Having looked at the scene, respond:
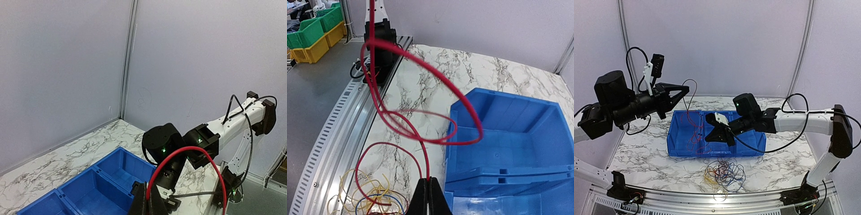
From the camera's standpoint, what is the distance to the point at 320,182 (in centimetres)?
24.2

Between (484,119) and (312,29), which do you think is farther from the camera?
(312,29)

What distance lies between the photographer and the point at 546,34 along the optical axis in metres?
0.473

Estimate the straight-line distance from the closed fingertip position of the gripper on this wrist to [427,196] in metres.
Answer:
0.016

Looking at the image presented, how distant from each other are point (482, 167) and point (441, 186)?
122 millimetres

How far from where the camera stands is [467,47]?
61.6 cm

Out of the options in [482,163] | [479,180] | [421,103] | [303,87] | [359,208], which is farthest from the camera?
[303,87]

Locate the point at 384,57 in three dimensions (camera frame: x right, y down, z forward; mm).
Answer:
(-126, -147, 434)

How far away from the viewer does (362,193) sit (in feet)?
0.789

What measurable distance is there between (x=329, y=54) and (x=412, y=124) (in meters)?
0.500

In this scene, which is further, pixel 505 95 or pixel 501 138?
pixel 501 138

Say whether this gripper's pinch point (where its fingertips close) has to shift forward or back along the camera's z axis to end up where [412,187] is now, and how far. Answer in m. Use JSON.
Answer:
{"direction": "forward", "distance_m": 0.162}

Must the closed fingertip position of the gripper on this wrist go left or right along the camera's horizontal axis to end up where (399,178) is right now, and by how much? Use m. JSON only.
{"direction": "left", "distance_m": 0.052}

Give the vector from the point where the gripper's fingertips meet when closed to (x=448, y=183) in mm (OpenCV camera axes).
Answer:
(30, 61, 114)

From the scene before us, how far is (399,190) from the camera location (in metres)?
0.250

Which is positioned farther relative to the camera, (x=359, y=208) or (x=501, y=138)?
(x=501, y=138)

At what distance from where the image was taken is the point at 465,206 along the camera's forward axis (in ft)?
0.760

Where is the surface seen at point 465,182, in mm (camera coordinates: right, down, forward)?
(51, 100, 182)

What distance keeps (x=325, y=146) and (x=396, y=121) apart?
181mm

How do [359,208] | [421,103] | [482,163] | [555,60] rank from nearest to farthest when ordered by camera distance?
[359,208]
[482,163]
[421,103]
[555,60]

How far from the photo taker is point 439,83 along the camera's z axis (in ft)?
1.421

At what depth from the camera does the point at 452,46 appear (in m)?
0.626

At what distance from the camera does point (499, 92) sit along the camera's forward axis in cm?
25.6

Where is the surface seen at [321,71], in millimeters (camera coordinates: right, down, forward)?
(-384, -129, 466)

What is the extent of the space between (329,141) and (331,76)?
0.810 feet

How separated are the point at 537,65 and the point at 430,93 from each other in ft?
1.899

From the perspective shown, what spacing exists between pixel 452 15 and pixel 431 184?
0.600 metres
